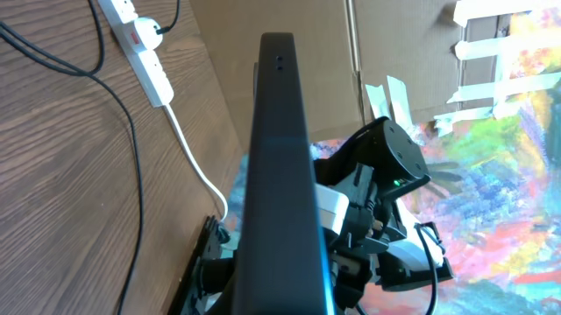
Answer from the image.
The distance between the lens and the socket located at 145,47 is 47 centimeters.
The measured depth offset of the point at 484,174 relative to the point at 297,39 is 20 centimeters.
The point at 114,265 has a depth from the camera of 39 centimeters.
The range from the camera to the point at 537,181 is 104 centimeters.
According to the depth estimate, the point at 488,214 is 114 centimeters from the camera.
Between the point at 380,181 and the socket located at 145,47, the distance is 44 centimeters.
